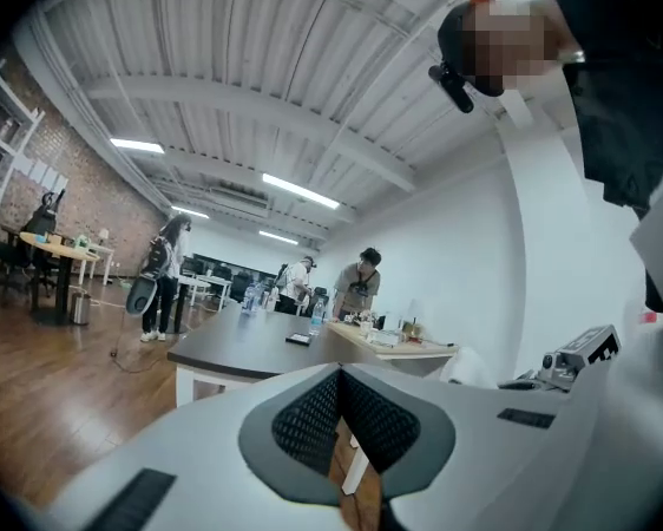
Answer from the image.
measured depth of the spot at pixel <270, 161>: 2.93 m
camera depth of the spot at pixel <497, 372>: 1.00 m
lens-to-spot at pixel <192, 196> distance: 4.03 m
the spot at pixel <212, 215> z distance from camera: 4.66 m
depth at the spot at pixel <373, 352>: 1.02 m
the spot at pixel <439, 330> depth from viewpoint: 1.66 m
dist the spot at pixel <192, 196> to the spot at pixel <497, 372>: 6.58 m
